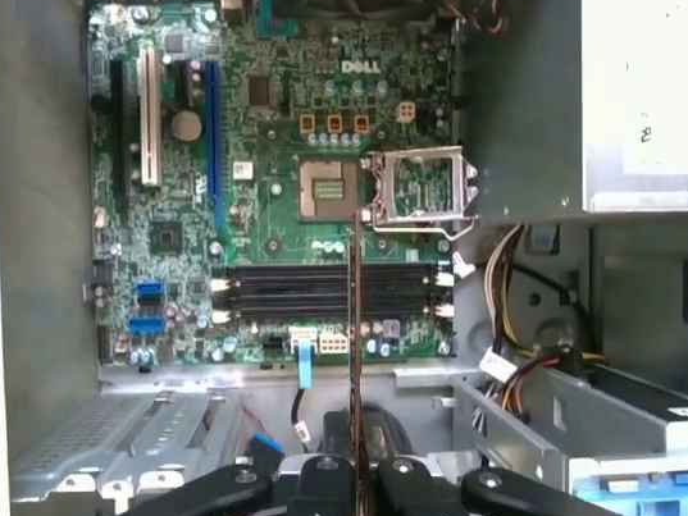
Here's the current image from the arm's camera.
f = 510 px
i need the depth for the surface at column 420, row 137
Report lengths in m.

Looks like 0.353 m.

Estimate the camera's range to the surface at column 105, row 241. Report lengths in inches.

Its depth is about 13.0 in.

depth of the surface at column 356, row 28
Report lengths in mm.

Close to 347 mm.

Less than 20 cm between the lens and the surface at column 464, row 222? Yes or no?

No

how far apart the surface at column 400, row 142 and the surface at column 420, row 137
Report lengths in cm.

Approximately 1.5 cm.

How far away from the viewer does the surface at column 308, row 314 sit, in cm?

34.2 cm.

